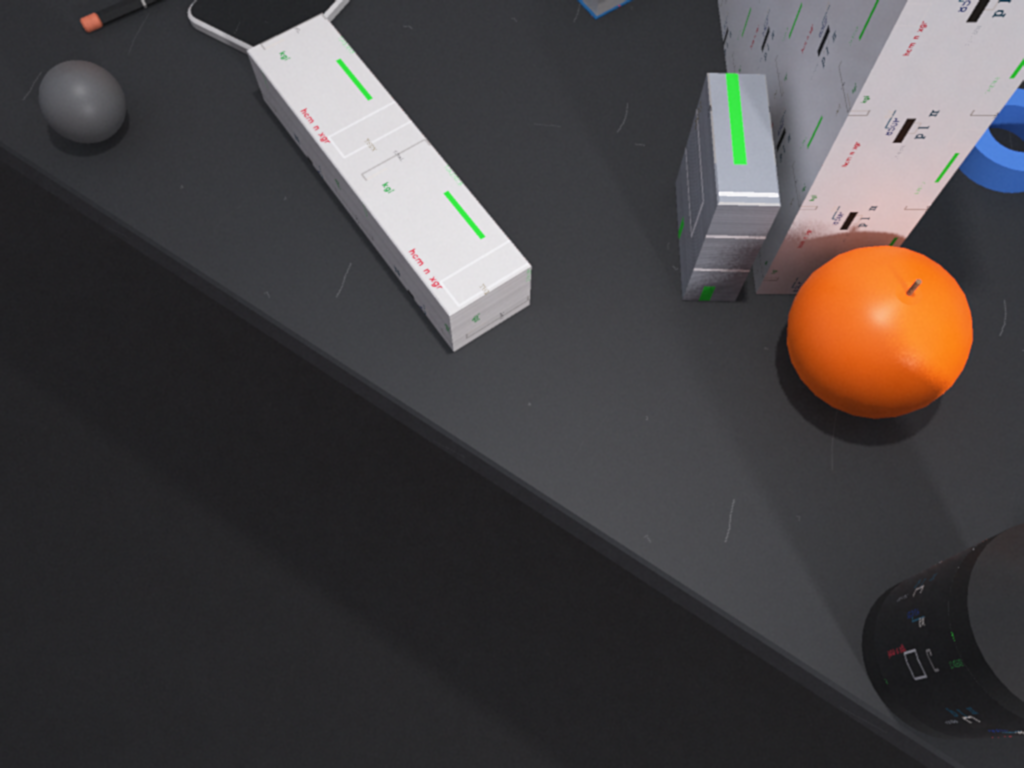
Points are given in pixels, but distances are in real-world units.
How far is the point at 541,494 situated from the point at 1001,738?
0.221 meters

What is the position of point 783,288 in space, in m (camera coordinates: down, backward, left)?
(-0.049, -0.461, -0.139)

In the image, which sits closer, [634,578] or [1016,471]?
[1016,471]

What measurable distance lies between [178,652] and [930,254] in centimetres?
87.6

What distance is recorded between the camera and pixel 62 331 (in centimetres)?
116.5

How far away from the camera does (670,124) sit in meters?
0.510

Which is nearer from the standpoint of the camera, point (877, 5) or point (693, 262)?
point (877, 5)

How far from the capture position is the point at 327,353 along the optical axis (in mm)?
452

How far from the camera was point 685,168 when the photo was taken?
0.465 metres

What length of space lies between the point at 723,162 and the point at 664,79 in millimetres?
151

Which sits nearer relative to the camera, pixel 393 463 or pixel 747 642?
pixel 747 642

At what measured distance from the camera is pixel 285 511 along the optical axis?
1.071 metres

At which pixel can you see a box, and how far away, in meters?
(726,186), 0.390 meters

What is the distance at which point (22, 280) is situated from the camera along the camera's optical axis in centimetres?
119.5

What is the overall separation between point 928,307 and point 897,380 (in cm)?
3.3

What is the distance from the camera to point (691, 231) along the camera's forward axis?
44.4cm

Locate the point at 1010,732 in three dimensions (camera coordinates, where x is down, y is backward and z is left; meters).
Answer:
(0.127, -0.329, -0.182)

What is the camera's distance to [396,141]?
1.494 feet
